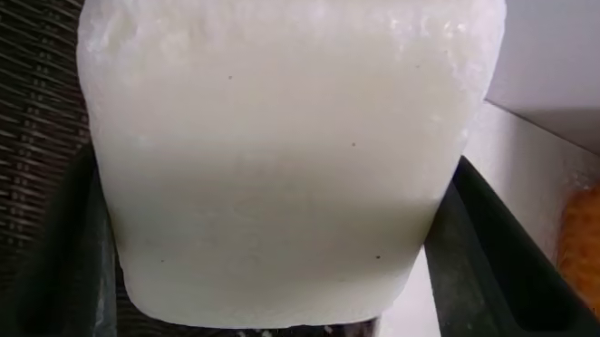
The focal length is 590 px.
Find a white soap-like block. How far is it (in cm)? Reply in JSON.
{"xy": [289, 40], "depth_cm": 7.8}
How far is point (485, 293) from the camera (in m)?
0.079
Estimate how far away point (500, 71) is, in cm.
32.3
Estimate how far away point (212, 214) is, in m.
0.095
